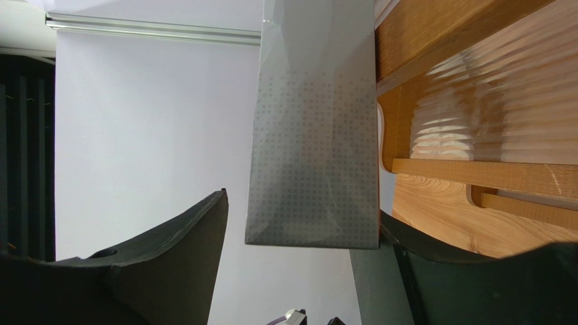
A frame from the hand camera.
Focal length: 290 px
Question: If you measured straight from the point at 432,114 to the point at 524,112 with a ruler, what would you get?
Options: 22.4 cm | 11.8 cm
Answer: 11.8 cm

Question: how much behind the point at 291,241 is the point at 73,44
Options: 276.5 cm | 135.3 cm | 564.9 cm | 66.2 cm
Answer: 66.2 cm

Question: What is the depth value of the point at 405,309?
Options: 6.8 cm | 10.4 cm
Answer: 6.8 cm

Question: What depth would a depth sensor at the camera report for the point at 432,114?
Options: 9.2 cm | 18.8 cm | 38.7 cm | 4.5 cm
Answer: 38.7 cm

